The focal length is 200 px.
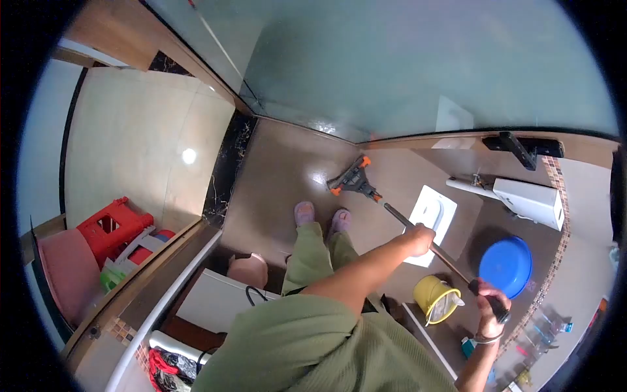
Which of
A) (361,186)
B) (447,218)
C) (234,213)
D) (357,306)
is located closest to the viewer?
(357,306)

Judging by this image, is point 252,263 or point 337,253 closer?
point 337,253

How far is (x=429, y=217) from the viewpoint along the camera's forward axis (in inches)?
56.53

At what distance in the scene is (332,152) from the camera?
1.136 meters

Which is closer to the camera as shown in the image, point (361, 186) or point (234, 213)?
point (361, 186)

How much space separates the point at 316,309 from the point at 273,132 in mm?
1049

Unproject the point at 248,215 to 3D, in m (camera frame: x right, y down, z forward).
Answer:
(-0.440, 0.107, 1.146)

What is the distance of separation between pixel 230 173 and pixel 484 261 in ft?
5.926

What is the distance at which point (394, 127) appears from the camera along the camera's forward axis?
1146mm

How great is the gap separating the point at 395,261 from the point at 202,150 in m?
1.163

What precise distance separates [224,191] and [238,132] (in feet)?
1.170

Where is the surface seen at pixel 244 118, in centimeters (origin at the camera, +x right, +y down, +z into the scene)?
(-43.8, -44.5, 101.0)

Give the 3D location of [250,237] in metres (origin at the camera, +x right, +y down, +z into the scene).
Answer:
(-0.442, 0.244, 1.166)

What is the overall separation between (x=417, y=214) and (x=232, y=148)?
1.342 metres

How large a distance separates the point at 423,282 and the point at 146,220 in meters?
2.264

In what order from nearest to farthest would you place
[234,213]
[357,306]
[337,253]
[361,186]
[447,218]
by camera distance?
[357,306] < [361,186] < [337,253] < [234,213] < [447,218]

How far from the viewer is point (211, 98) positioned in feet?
3.183

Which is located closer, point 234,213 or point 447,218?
point 234,213

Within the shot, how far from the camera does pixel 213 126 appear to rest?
39.31 inches

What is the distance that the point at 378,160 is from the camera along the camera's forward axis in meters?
1.152

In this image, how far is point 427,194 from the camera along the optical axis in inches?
53.06

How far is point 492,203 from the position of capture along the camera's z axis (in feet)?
4.565

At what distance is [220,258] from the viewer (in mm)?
1098
